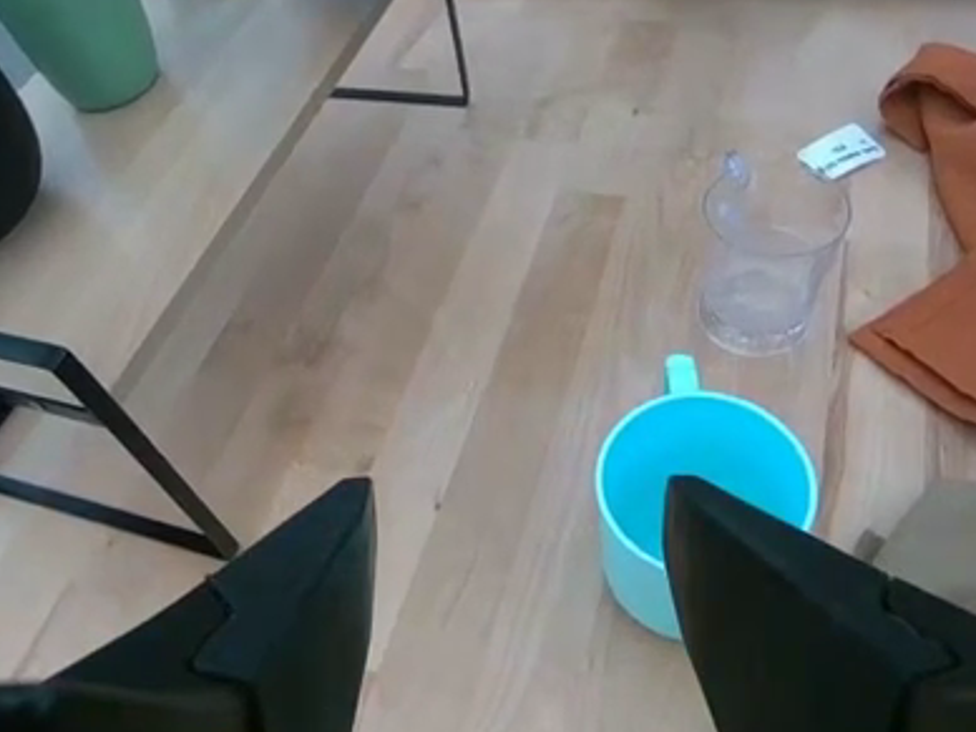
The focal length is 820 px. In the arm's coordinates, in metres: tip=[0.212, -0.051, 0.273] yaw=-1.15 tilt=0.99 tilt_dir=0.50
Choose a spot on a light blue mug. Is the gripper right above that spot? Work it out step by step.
Light blue mug: pixel (698, 433)
Spot straight below the gripper: below the image
Offset right in the image ≈ 0.075 m
Offset up in the image ≈ 0.146 m
Image right, in the arm's axes = (cos(yaw), sin(yaw)) = (cos(-1.15), sin(-1.15)) = (0.408, -0.913)
Image up, in the arm's axes = (-sin(yaw), cos(yaw)) = (0.913, 0.408)
Move = offset right × image right + offset up × image up = 0.075 × (0.408, -0.913) + 0.146 × (0.913, 0.408) = (0.164, -0.009) m
New position = tip + move = (0.212, -0.051) + (0.164, -0.009) = (0.376, -0.060) m
Distance to move = √(0.164² + (-0.009)²) = 0.164 m
Lined up (within 0.02 m)? 0.164 ≥ 0.02, so no
